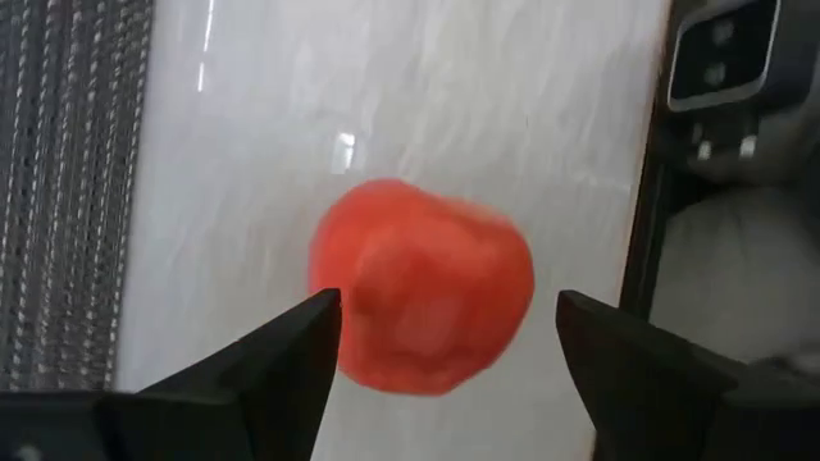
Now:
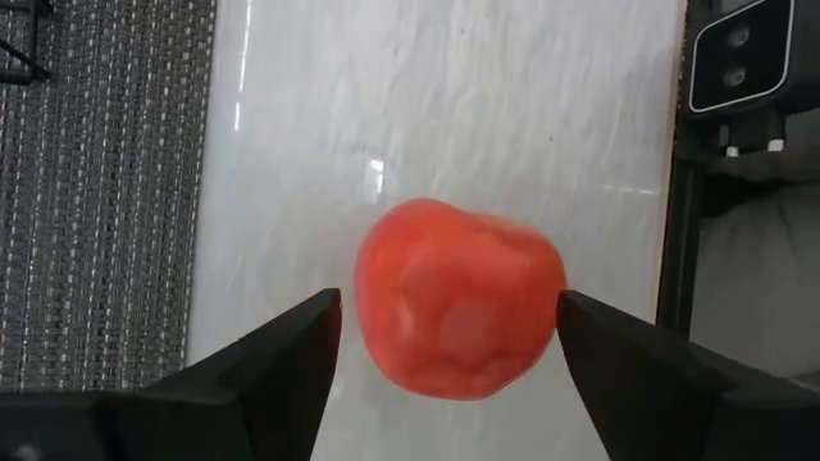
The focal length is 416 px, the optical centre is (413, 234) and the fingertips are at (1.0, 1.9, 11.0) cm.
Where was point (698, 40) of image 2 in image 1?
[682, 35]
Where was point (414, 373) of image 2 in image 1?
[369, 367]
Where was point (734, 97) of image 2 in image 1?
[712, 96]
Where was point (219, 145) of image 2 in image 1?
[162, 102]
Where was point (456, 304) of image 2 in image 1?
[417, 295]
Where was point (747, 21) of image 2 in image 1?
[732, 16]
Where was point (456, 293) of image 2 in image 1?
[417, 284]
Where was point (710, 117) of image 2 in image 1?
[686, 114]
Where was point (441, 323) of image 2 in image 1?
[399, 315]
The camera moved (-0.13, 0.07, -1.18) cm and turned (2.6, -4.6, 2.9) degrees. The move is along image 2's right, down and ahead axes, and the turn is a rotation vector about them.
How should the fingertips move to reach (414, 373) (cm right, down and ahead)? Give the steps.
Same point in image 1: (369, 367)
Lens distortion: small
Without the rotation = (369, 367) rotated by (-2.6, 4.6, -2.9) degrees = (409, 389)
Shift in y = 389 - 373 = 16 px
Pixels from centre = 389 - 234 = 155 px
Depth = (focal length · move down - pixels from centre · move ahead) / shift = (416 · 0.07 - 155 · (-1.18)) / 16 = (29.12 - (-182.9)) / 16 = 212.02 / 16 = 13.3 cm
Right of the camera = (x - centre x) · depth / focal length = (414 - 413) · 13.3 / 416 = 0.0 cm
Down from the camera = (y - centre y) · depth / focal length = (373 - 234) · 13.3 / 416 = 4.4 cm
Offset = (right, down, depth) - fingertips = (0.0, 4.4, 13.3) - (1.0, 1.9, 11.0) = (-1.0, 2.5, 2.3) cm
Between the fingers? no
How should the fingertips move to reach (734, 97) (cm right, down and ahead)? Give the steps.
Same point in image 1: (712, 96)
Lens distortion: small
Without the rotation = (712, 96) rotated by (-2.6, 4.6, -2.9) degrees = (753, 92)
Shift in x = 753 - 734 = 19 px
Pixels from centre = 753 - 413 = 340 px
Depth = (focal length · move right - pixels from centre · move ahead) / shift = (416 · (-0.13) - 340 · (-1.18)) / 19 = (-54.08 - (-401.2)) / 19 = 347.12 / 19 = 18.3 cm
Right of the camera ≈ 14.3 cm
Down from the camera ≈ -6.1 cm
Offset = (right, down, depth) - fingertips = (14.3, -6.1, 18.3) - (1.0, 1.9, 11.0) = (13.3, -8.0, 7.3) cm
Between the fingers? no
